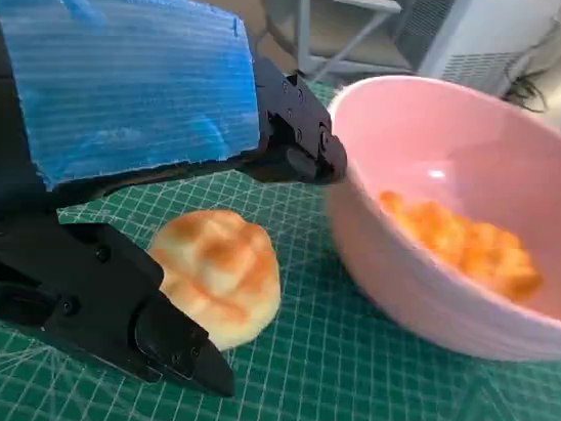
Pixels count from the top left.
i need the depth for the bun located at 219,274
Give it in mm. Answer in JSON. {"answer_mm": 180}
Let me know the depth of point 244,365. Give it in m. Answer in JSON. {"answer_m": 0.207}
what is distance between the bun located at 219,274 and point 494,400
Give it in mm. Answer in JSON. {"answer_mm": 177}
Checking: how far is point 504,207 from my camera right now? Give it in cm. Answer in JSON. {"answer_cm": 29.5}
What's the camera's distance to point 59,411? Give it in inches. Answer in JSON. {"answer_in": 6.7}
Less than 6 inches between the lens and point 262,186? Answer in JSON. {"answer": false}
